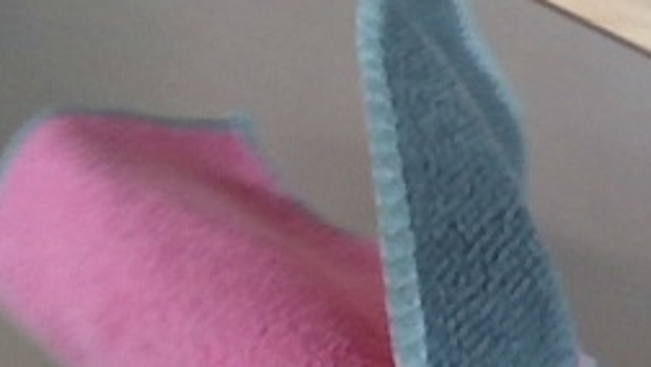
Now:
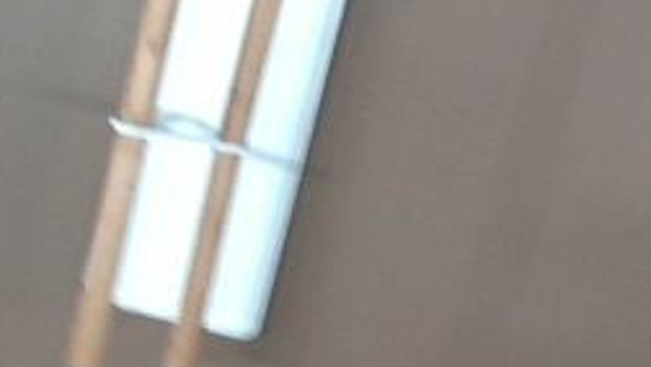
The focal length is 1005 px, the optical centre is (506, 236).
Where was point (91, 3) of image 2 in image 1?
out of view
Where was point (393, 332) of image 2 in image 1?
out of view
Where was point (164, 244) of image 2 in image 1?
out of view
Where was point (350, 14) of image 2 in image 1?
out of view
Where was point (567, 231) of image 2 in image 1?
out of view
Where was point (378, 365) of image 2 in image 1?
out of view
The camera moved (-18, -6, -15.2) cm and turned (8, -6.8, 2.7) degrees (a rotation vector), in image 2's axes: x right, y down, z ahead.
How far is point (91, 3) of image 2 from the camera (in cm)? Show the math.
Same point in image 1: out of view, so can't triangulate
Depth ≈ 58.0 cm
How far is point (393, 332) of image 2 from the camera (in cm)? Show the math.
Same point in image 1: out of view, so can't triangulate
Depth ≈ 62.5 cm
